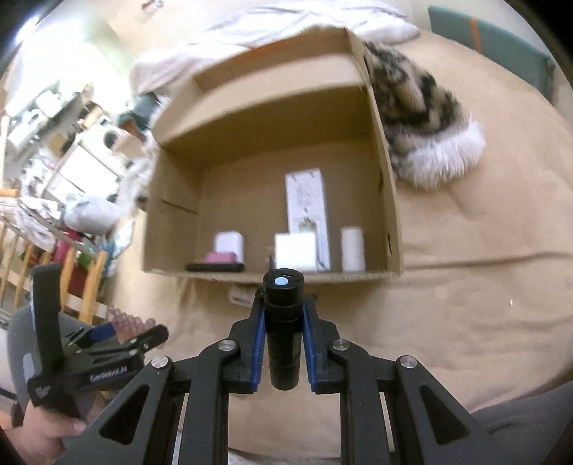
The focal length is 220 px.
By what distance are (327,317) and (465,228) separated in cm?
20.5

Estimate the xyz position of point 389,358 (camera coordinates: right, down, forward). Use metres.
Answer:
(0.105, 0.111, 0.182)

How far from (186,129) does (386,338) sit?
0.341 m

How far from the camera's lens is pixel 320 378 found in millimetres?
64

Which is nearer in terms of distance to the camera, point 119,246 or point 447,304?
point 447,304

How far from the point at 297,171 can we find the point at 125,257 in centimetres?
151.5

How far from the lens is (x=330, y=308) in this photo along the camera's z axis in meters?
0.228

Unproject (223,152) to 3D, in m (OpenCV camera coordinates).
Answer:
(-0.091, -0.141, 0.293)

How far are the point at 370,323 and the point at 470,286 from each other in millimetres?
126

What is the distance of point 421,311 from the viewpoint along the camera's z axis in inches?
7.51

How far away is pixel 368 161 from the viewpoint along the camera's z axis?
25.1 centimetres

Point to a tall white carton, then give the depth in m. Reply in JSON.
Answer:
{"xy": [307, 204], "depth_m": 0.253}

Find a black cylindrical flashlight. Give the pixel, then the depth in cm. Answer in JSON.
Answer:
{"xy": [284, 336], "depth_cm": 10.8}

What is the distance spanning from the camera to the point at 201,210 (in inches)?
13.31

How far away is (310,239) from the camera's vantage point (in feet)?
0.733

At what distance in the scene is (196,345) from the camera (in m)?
0.260

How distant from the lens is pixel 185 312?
0.289 meters

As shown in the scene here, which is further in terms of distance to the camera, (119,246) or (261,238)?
(119,246)

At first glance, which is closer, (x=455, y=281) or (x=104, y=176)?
(x=455, y=281)
